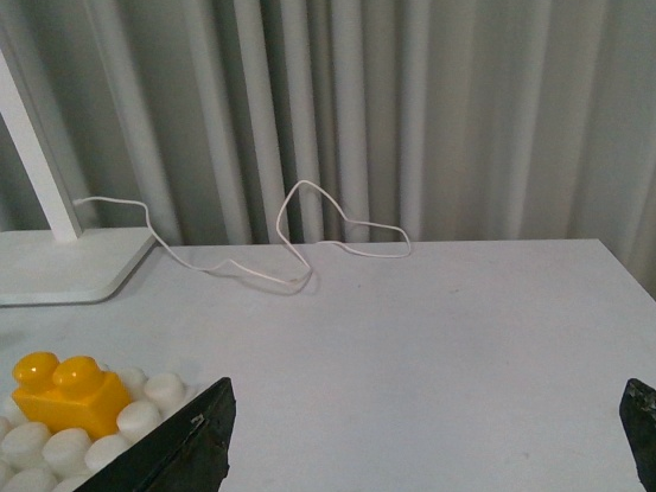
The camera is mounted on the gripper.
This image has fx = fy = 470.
Does the end effector have to travel left to line up with the yellow block at <67, 394>? True or false?
true
How far does the hand need to go straight ahead to be even with the yellow block at <67, 394>?
The yellow block at <67, 394> is 0.151 m ahead.
Looking at the wrist camera feed, what's the up/down separation between the yellow block at <67, 394> and the gripper's pointing line?
Nudge it 0.145 m down.
